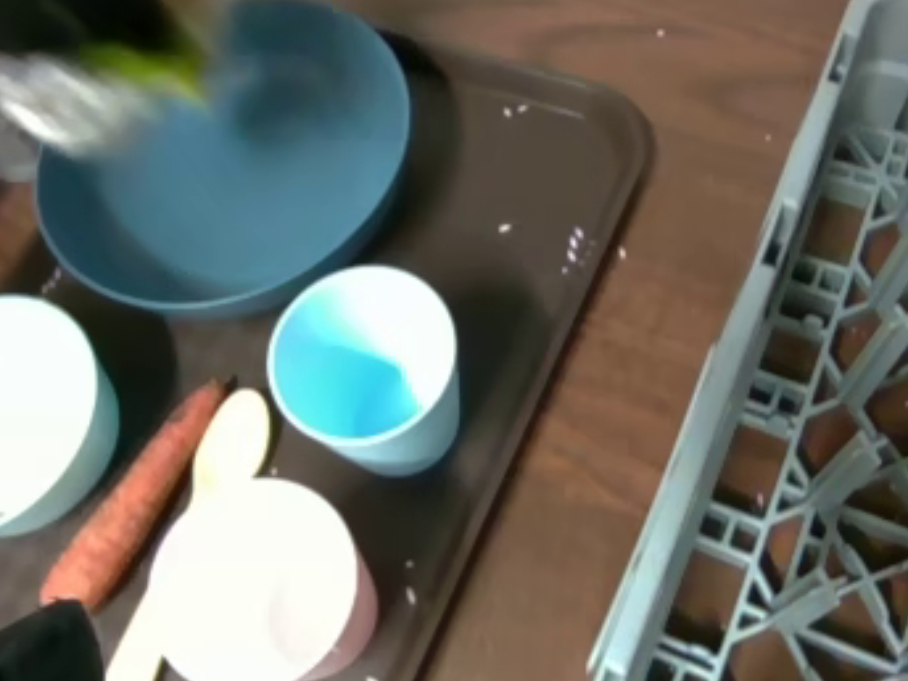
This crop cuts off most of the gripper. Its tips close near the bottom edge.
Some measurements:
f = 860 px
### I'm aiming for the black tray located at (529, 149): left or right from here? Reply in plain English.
In the photo, the black tray located at (529, 149) is found to the right of the gripper.

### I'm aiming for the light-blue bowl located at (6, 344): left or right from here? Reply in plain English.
In the photo, the light-blue bowl located at (6, 344) is found to the left of the gripper.

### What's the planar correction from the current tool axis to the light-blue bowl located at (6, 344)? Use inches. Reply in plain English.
In gripper coordinates, pointing the fingers straight at the light-blue bowl located at (6, 344) calls for a shift of 9.8 in to the left and 4.0 in down.

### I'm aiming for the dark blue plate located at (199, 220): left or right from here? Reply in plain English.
In the photo, the dark blue plate located at (199, 220) is found to the left of the gripper.

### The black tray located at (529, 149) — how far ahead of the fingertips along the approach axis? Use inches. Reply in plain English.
Looking down the gripper's axis, the fingertips are behind the black tray located at (529, 149) by 16.1 in.

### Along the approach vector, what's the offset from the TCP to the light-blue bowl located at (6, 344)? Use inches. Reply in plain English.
In the gripper's forward direction, the gap from the tips to the light-blue bowl located at (6, 344) measures 12.7 in.

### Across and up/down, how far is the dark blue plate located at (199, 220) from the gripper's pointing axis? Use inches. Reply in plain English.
The in-plane displacement from the gripper axis to the dark blue plate located at (199, 220) amounts to 6.6 in to the left and 2.3 in down.

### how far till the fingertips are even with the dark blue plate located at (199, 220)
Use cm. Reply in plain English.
The dark blue plate located at (199, 220) lies ahead of the gripper tips, along the gripper axis, by 39.6 cm.

